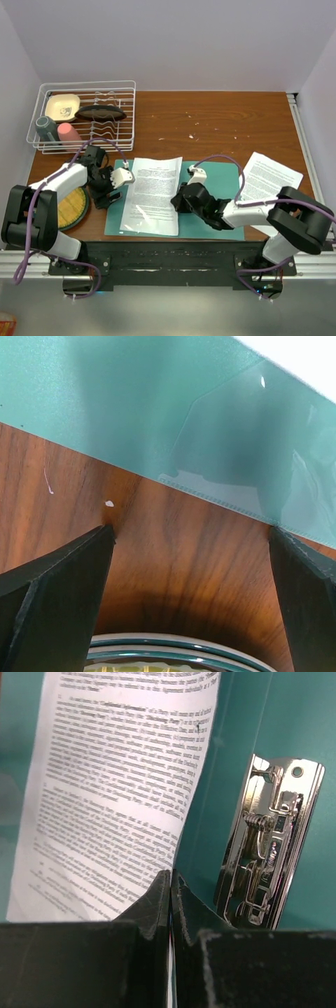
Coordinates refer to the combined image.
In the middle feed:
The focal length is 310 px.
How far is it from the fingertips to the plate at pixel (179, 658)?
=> The plate at pixel (179, 658) is 6.3 cm away.
